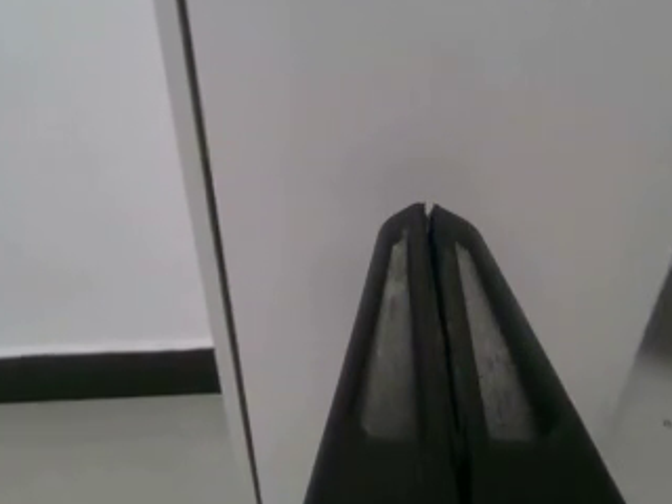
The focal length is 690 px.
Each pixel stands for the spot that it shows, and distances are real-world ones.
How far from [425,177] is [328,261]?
6.2 centimetres

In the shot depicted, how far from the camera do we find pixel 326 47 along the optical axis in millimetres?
262

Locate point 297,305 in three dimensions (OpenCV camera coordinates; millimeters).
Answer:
(-19, 27, 345)

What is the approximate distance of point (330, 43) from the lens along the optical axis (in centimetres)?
26.1

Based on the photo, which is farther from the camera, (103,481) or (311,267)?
(103,481)

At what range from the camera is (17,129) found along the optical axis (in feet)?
1.910

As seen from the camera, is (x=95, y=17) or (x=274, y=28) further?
(x=95, y=17)

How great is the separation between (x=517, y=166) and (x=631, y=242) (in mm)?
82

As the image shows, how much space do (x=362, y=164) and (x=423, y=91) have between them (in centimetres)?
4.1

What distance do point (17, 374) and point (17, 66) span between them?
0.347 m

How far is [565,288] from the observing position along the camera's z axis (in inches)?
13.98

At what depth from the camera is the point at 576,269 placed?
347 millimetres

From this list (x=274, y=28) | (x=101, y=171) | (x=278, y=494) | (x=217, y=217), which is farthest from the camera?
(x=101, y=171)

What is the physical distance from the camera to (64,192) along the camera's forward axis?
2.037ft

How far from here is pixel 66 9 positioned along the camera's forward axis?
52.4 centimetres

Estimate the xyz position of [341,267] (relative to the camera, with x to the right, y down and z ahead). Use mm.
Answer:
(3, 7, 331)

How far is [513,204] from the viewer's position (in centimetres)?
31.7

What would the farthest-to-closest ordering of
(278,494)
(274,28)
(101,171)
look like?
(101,171)
(278,494)
(274,28)

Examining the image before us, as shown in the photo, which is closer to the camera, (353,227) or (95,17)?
(353,227)

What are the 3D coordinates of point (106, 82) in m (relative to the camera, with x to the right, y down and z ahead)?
(-0.183, -0.135, 0.560)

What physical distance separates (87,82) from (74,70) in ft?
0.042

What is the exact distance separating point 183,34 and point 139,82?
1.076ft

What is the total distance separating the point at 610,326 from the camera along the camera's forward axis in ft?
1.238
